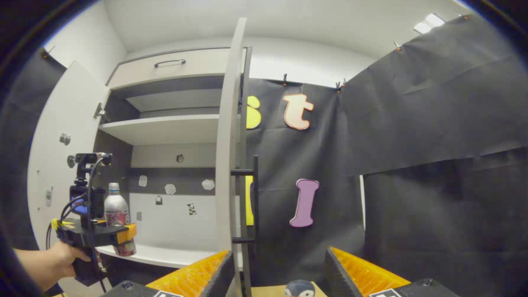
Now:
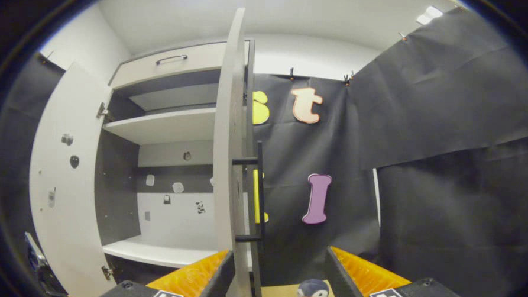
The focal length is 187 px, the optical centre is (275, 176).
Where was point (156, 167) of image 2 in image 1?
[149, 168]
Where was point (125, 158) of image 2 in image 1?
[119, 159]
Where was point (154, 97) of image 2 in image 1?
[150, 99]
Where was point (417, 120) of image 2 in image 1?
[405, 130]
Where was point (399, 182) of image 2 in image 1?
[385, 189]
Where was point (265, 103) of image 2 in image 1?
[257, 108]
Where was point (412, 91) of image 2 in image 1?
[402, 102]
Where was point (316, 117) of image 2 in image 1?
[306, 123]
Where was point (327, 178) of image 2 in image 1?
[315, 184]
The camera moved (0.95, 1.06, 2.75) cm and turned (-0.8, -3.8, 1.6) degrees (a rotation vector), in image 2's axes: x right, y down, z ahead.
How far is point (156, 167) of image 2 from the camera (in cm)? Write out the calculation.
Same point in image 1: (149, 168)
Lens distortion: too large to triangulate
Estimated depth ≈ 63.6 cm
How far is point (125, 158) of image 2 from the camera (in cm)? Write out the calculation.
Same point in image 1: (119, 159)
Lens distortion: too large to triangulate
Estimated depth ≈ 54.5 cm
